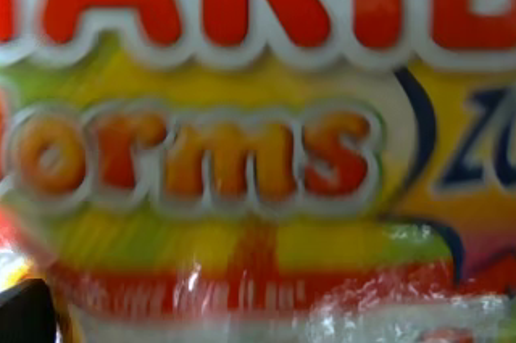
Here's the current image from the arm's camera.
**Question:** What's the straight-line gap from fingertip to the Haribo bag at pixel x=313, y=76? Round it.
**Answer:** 5 cm

